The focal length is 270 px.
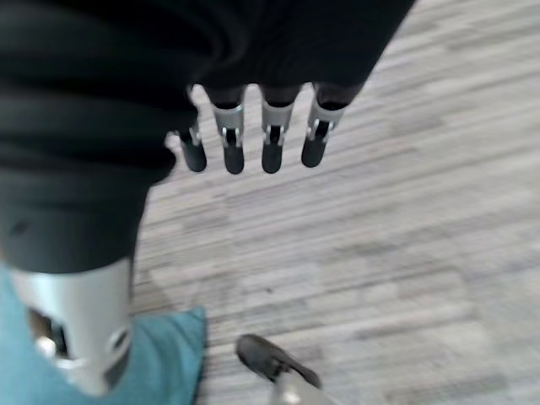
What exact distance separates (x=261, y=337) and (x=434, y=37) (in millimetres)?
783

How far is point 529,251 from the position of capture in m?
0.472

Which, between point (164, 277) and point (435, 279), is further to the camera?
point (164, 277)

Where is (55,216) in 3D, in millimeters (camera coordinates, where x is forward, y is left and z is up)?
(54, 41, 0)

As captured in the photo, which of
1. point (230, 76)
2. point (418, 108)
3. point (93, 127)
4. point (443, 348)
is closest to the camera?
point (93, 127)

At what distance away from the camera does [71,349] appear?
2.58 inches

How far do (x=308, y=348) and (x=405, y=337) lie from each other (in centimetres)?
17.5

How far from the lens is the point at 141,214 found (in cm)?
6.7

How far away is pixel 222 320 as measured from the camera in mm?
557

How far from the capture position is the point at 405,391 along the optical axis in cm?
46.2

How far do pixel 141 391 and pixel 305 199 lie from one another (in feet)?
1.478

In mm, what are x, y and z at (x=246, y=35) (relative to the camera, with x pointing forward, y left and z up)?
(61, 2, 41)

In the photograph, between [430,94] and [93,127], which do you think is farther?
[430,94]

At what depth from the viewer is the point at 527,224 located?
0.484m

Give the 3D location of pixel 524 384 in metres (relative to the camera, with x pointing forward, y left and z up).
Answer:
(0.426, -0.440, -0.278)

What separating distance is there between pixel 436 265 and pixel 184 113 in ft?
1.881

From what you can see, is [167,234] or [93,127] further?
[167,234]

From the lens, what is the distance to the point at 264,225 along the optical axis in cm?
59.3

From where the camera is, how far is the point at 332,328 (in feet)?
1.670

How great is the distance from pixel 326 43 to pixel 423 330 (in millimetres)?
553

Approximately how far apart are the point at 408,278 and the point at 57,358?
558 mm

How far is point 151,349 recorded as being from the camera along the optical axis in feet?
1.446

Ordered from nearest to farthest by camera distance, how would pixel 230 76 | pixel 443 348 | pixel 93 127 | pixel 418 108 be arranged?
1. pixel 93 127
2. pixel 230 76
3. pixel 443 348
4. pixel 418 108
